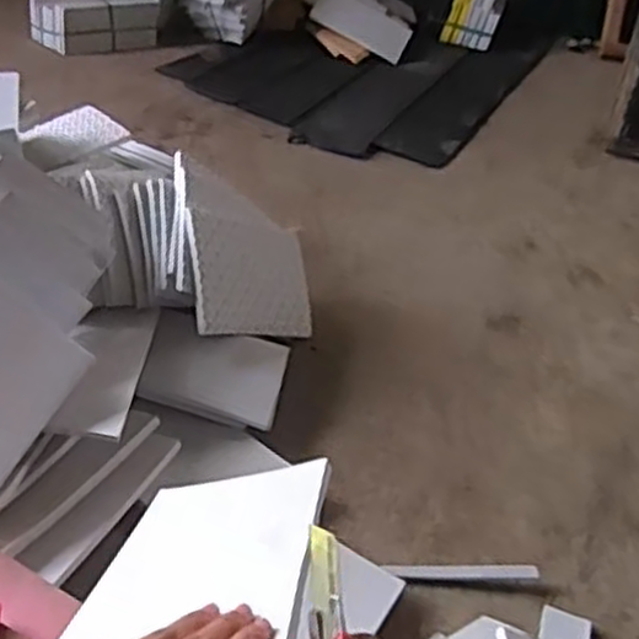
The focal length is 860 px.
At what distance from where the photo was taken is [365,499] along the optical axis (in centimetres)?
108.9

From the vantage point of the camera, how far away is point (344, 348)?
52.68 inches

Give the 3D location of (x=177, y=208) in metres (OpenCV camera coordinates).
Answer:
(-0.196, -0.153, 1.162)

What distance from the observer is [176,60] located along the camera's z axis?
219.7 cm

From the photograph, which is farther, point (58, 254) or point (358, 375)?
point (358, 375)

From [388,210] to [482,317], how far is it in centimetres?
35.1

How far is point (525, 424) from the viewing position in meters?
1.296

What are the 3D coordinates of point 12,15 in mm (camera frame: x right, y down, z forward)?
(-850, -852, 2269)

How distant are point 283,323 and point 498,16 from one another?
1725mm

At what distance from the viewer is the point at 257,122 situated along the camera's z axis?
2.001m

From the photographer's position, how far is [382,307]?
1.457m

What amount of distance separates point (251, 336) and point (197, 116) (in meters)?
0.940

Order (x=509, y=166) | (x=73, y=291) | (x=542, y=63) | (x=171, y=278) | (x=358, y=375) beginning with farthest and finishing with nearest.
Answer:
(x=542, y=63)
(x=509, y=166)
(x=358, y=375)
(x=171, y=278)
(x=73, y=291)

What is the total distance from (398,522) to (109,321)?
1.429 ft

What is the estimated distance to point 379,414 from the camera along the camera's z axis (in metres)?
1.219

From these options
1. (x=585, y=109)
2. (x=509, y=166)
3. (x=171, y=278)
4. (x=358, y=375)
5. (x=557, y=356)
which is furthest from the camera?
(x=585, y=109)

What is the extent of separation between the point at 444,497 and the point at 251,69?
1362mm

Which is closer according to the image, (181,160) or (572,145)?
(181,160)

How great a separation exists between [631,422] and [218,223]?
65.8cm

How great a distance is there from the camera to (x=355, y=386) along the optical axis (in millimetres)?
1258

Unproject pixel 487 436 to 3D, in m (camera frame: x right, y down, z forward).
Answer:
(0.221, 0.161, 1.261)

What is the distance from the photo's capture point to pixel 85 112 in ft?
4.381
